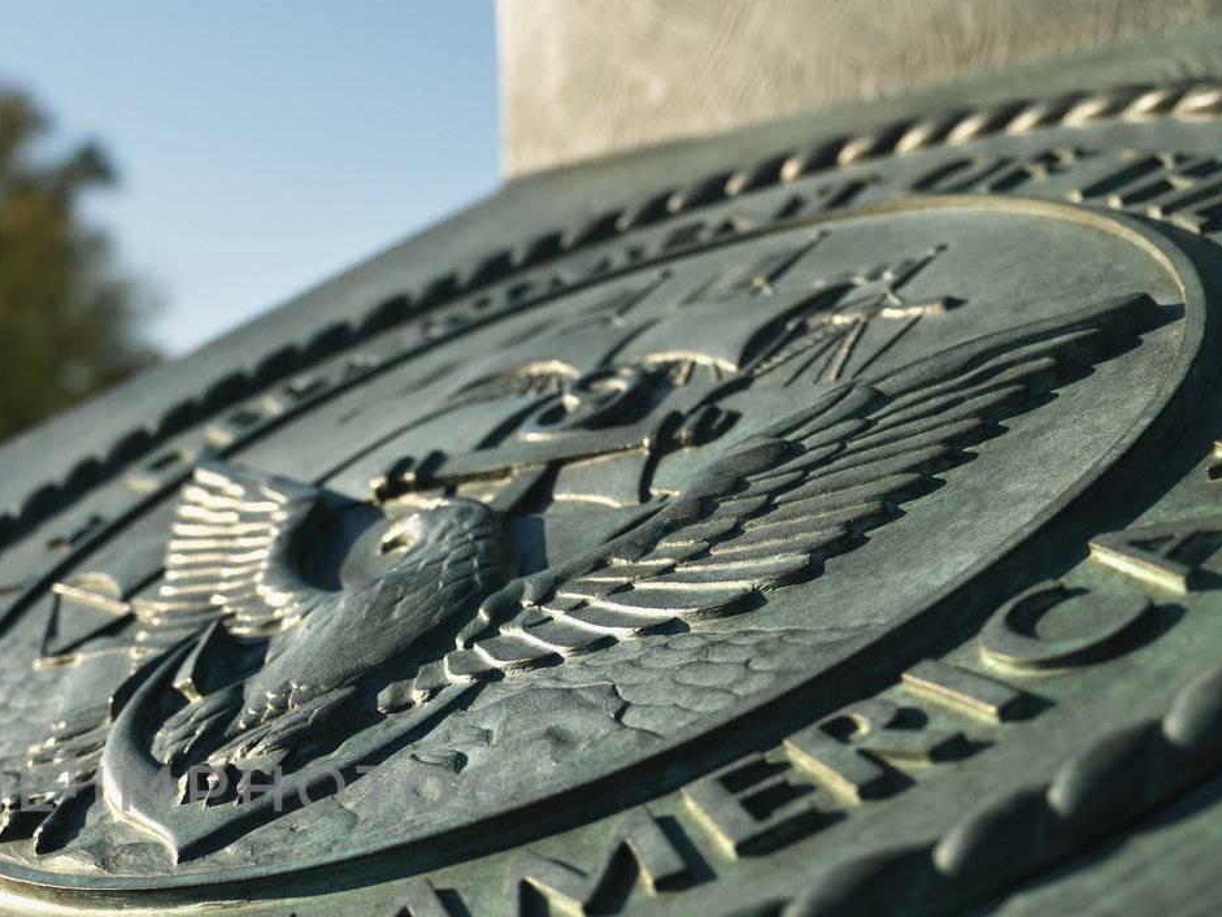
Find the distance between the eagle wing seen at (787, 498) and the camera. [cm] 48.0
